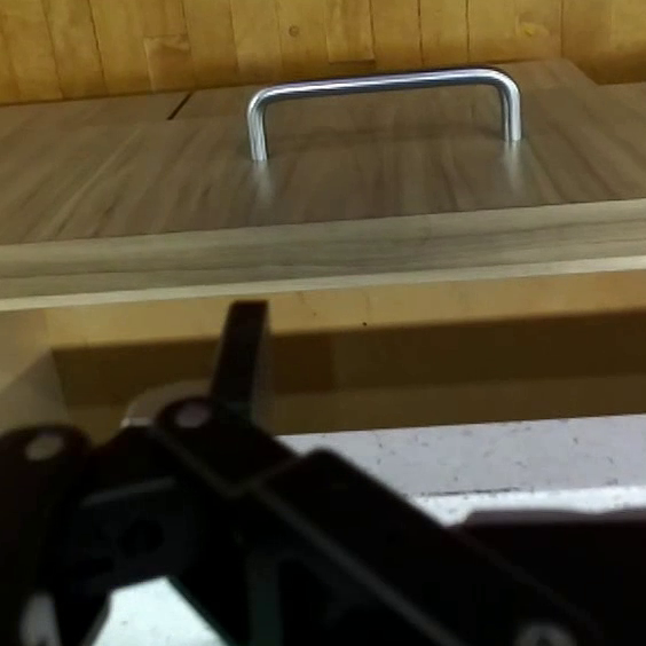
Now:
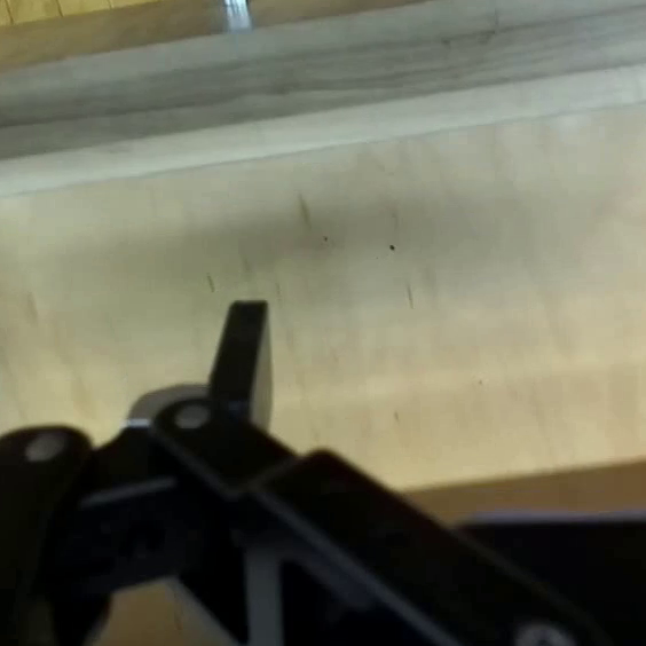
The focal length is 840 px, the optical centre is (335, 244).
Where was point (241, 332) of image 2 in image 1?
on the gripper
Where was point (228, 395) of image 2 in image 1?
on the gripper
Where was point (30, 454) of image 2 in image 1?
on the gripper
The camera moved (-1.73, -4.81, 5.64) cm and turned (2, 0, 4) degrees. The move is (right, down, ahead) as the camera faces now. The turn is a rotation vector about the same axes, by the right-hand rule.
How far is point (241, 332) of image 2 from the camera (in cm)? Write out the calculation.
Same point in image 1: it moves with the camera, so can't triangulate
Depth by eye ≈ 14.2 cm
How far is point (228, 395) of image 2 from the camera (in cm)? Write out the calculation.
Same point in image 1: it moves with the camera, so can't triangulate
Depth by eye ≈ 12.5 cm
